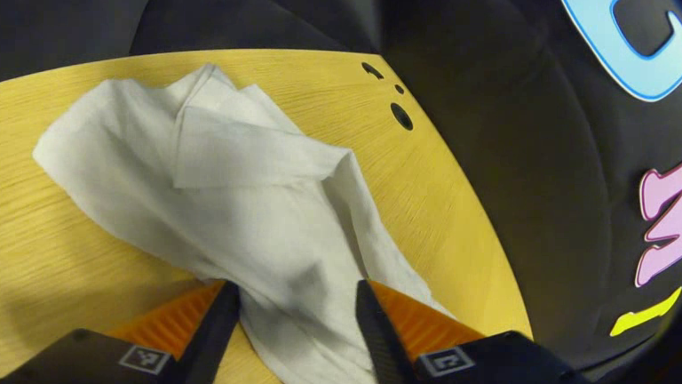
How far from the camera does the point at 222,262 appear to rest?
0.428 ft

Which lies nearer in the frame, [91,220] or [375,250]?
[91,220]

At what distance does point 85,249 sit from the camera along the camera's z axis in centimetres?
8.7

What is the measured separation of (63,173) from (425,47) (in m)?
0.569

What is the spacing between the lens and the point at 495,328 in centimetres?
33.8

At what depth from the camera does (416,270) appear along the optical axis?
0.255m

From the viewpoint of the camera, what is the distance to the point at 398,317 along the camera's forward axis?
0.331 ft

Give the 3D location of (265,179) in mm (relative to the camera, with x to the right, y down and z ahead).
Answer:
(-44, -8, 163)

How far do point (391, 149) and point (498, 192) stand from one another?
0.335 m

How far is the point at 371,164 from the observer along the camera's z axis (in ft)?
0.927

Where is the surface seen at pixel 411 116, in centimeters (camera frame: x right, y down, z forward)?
(12.1, -13.9, 45.1)

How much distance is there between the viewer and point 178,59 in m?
0.167

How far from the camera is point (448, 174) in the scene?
43.7 cm

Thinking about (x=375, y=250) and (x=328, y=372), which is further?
(x=375, y=250)

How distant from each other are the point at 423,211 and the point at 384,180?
7.0 cm

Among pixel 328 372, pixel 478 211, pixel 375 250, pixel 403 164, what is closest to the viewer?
pixel 328 372

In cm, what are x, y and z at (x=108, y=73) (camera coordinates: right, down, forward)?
(-14.6, -8.4, 12.0)

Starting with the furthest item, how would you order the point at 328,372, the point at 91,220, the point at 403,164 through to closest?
the point at 403,164 → the point at 328,372 → the point at 91,220

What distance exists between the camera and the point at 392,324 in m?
0.096

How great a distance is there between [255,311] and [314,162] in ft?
0.366

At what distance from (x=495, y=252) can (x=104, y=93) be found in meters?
0.576

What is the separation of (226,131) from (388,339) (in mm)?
144

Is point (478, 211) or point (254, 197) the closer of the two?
point (254, 197)
